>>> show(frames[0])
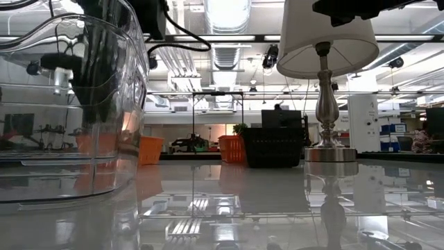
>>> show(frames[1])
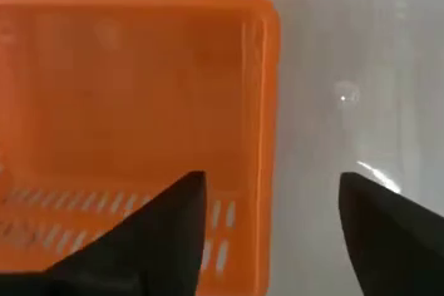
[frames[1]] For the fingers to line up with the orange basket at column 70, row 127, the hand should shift 3.8 in left.
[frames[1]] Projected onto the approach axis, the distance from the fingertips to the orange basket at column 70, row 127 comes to 3.9 in.
